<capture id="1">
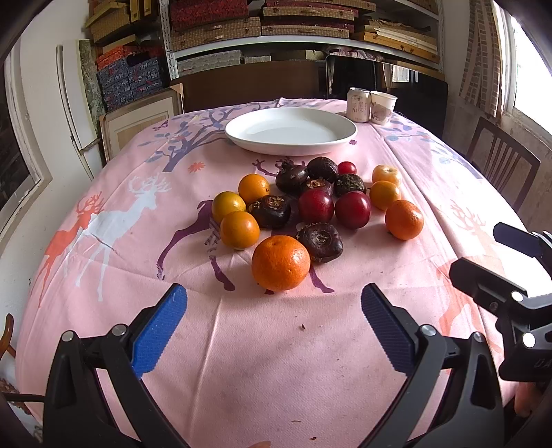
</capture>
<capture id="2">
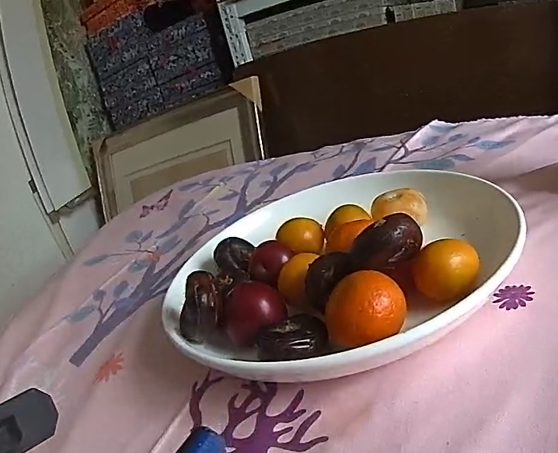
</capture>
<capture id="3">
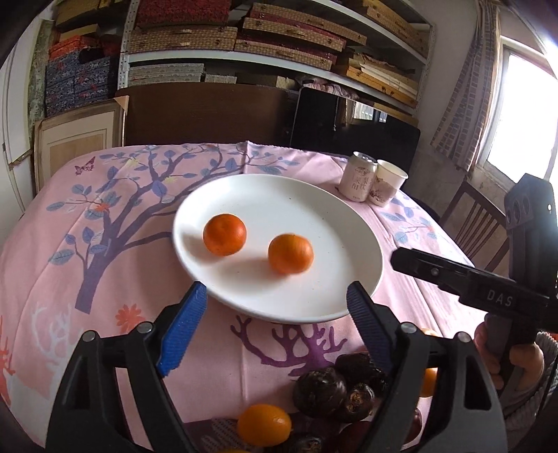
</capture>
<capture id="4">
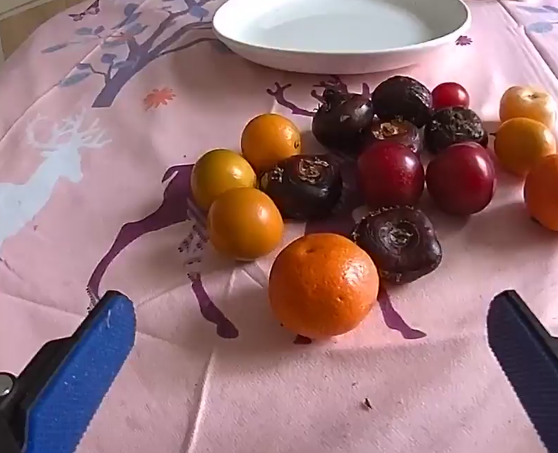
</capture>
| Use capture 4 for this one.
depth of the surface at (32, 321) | 21.2 centimeters |
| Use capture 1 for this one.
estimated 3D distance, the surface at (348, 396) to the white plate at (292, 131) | 44.7 centimeters |
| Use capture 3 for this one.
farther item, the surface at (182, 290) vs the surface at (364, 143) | The surface at (364, 143) |
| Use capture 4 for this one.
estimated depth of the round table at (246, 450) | 15.6 centimeters |
